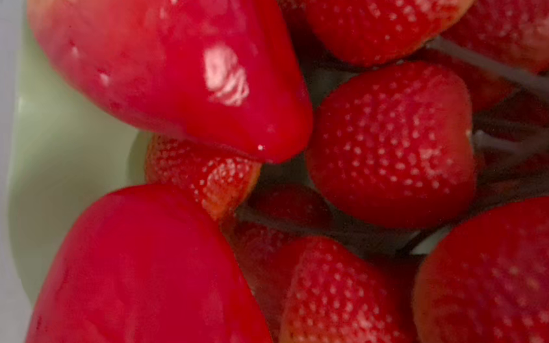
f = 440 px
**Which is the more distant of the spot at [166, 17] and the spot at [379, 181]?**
spot at [379, 181]

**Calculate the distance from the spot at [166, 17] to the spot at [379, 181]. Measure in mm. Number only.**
59

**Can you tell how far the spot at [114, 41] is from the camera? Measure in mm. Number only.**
85

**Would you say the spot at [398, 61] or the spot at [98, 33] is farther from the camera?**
spot at [398, 61]

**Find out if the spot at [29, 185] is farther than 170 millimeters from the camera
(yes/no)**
no

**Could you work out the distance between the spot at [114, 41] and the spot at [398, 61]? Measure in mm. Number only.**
68

